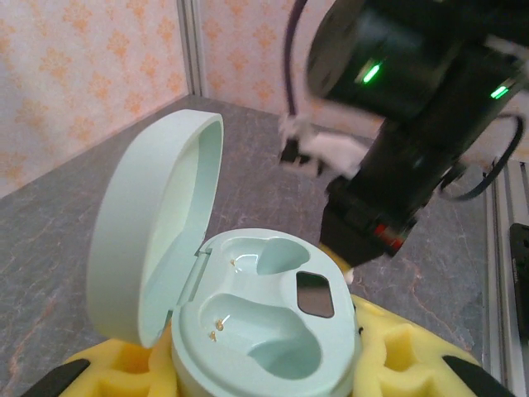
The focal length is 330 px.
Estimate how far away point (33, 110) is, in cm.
54.7
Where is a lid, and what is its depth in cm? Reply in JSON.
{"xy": [154, 211], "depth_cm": 5.2}
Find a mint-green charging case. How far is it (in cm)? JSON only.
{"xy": [226, 293], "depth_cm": 7.1}
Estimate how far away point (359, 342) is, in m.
0.067
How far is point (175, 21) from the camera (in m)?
0.770
